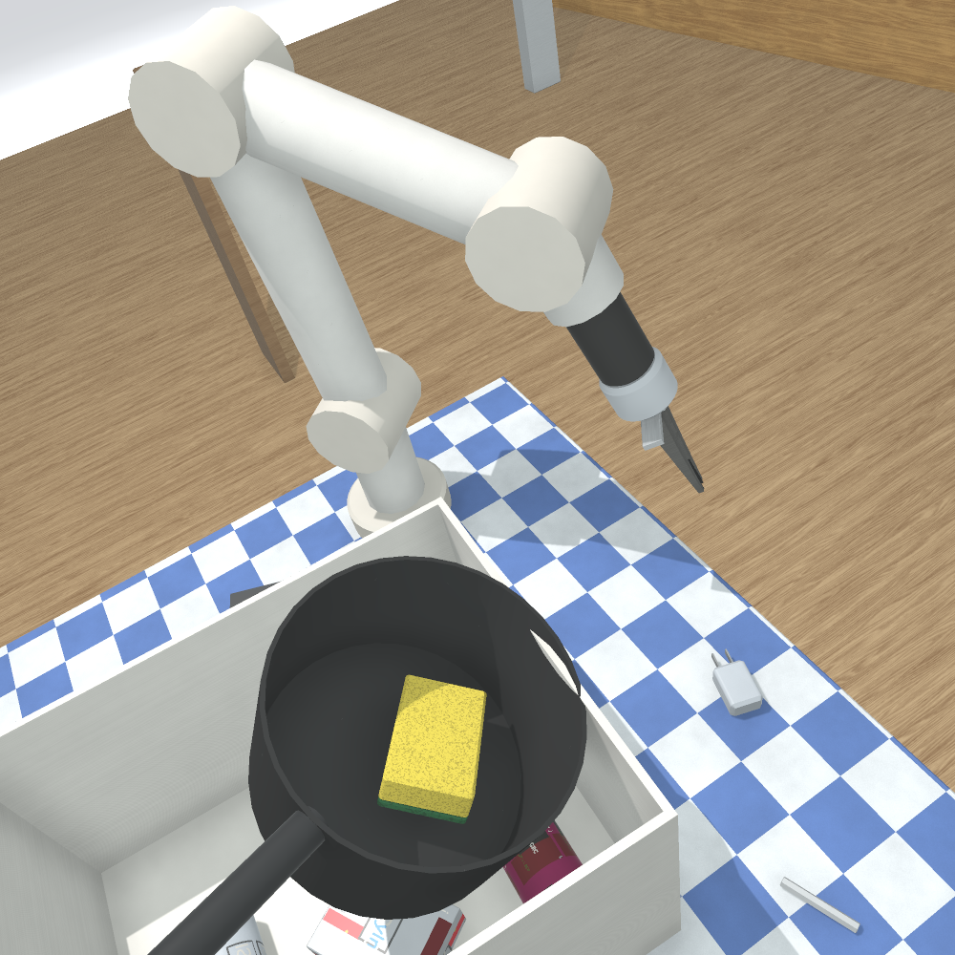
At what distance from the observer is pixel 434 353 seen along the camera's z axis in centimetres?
248.5

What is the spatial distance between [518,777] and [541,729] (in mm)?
51

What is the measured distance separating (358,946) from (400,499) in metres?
0.428

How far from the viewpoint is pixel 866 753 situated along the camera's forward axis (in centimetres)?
70.6

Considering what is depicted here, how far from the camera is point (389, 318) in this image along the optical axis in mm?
2644

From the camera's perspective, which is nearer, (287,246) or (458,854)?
(458,854)

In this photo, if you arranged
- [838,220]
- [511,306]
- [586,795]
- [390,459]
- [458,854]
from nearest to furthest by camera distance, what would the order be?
[458,854], [511,306], [586,795], [390,459], [838,220]

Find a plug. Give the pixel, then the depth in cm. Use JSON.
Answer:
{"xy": [736, 687], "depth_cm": 74.4}

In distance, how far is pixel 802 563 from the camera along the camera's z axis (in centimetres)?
178.5

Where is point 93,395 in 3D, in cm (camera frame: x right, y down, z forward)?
(-118.1, -25.1, 264.7)

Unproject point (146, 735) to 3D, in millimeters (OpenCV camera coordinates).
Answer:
(-259, 202, 675)

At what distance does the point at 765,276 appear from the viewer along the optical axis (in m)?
2.453

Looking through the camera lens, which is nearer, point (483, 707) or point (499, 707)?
point (483, 707)

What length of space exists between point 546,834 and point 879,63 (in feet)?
10.851

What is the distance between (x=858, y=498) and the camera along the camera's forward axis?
1872 mm

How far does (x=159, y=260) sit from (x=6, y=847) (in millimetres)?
2871

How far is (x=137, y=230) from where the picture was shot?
3345mm

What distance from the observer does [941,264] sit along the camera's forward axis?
2.353m
